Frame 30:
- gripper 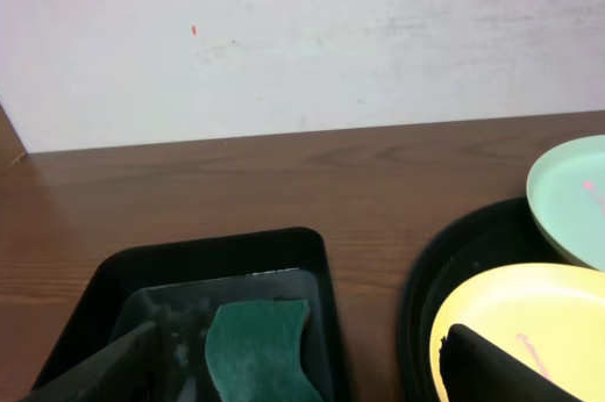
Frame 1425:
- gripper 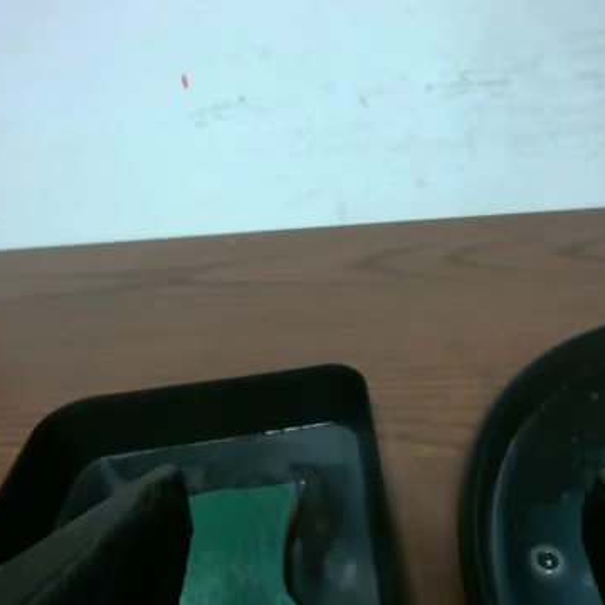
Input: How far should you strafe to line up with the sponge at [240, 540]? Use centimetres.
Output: About 6.5 centimeters left, I think.
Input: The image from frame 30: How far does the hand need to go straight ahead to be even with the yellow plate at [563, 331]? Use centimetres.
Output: 12.4 centimeters along the approach axis.
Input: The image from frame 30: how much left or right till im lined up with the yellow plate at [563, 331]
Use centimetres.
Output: 17.9 centimeters right to line up with the yellow plate at [563, 331].
